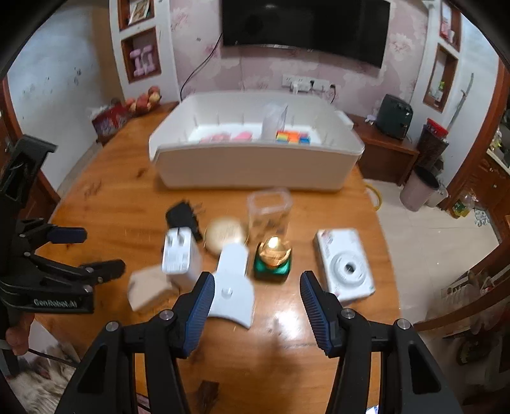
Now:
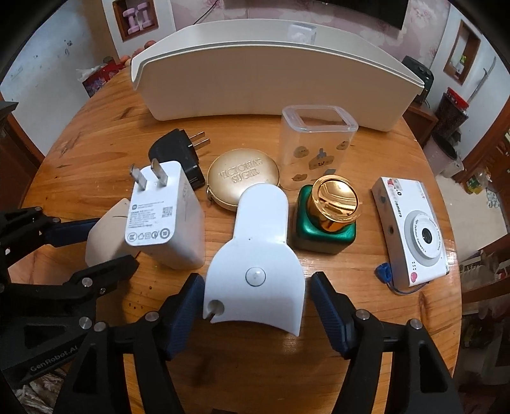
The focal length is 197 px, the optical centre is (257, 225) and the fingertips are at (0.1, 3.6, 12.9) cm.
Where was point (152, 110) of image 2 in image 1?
[164, 181]
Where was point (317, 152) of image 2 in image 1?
[267, 221]
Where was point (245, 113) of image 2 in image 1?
[228, 188]
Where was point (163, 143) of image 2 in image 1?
[176, 211]
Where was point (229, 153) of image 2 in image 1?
[217, 220]
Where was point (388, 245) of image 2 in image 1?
[322, 275]
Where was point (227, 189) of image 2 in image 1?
[215, 244]
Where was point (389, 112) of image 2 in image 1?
[333, 179]
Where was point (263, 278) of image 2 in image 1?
[231, 293]
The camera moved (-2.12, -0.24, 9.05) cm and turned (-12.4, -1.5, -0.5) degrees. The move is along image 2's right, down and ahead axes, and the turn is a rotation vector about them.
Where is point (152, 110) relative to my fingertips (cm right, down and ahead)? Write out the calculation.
Same point in image 1: (164, 181)
Lens distortion: too large to triangulate
Depth by eye ≈ 16.5 cm
Right of the camera ≈ -11.4 cm
Down from the camera ≈ -12.4 cm
From the fingertips = (right, down, depth) - fingertips = (-11.4, -12.4, 16.5) - (0.1, 3.6, 12.9) = (-11.5, -16.0, 3.6) cm
Is that point where the fingertips would close? no
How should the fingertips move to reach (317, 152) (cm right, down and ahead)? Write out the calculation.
Same point in image 1: (267, 221)
Lens distortion: too large to triangulate
Depth by eye ≈ 11.2 cm
Right of the camera ≈ 3.7 cm
Down from the camera ≈ -4.5 cm
From the fingertips = (right, down, depth) - fingertips = (3.7, -4.5, 11.2) - (0.1, 3.6, 12.9) = (3.6, -8.1, -1.7) cm
Is that point where the fingertips would close? no
